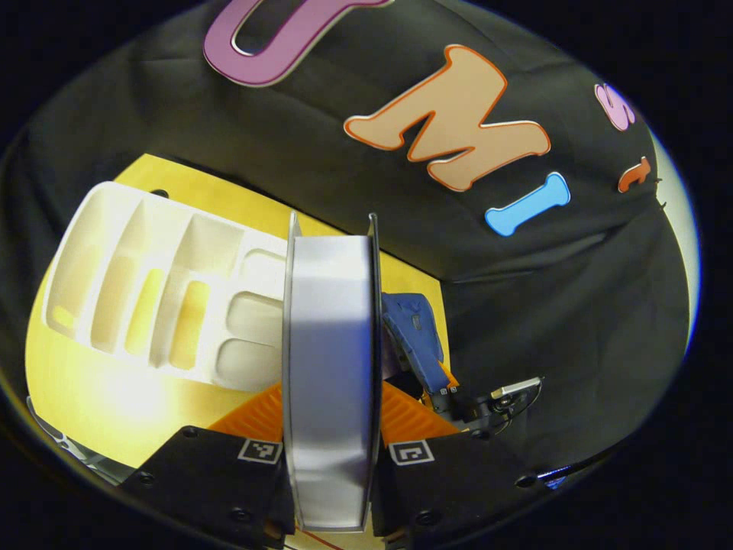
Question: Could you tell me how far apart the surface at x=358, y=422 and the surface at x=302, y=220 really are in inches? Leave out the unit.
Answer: 24.2

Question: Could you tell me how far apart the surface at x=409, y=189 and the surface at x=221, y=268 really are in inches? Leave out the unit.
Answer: 17.0

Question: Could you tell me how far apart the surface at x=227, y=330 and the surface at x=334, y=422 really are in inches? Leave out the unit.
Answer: 9.1

